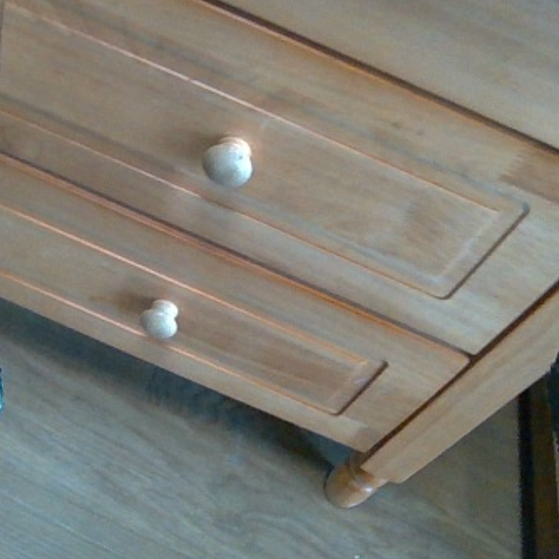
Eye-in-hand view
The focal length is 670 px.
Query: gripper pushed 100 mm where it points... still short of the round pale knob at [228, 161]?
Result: Yep.
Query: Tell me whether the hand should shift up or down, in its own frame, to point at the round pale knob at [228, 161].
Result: The gripper should go down.
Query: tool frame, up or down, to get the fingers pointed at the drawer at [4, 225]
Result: Go down.
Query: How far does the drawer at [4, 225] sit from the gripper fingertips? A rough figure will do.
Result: About 379 mm from the drawer at [4, 225].
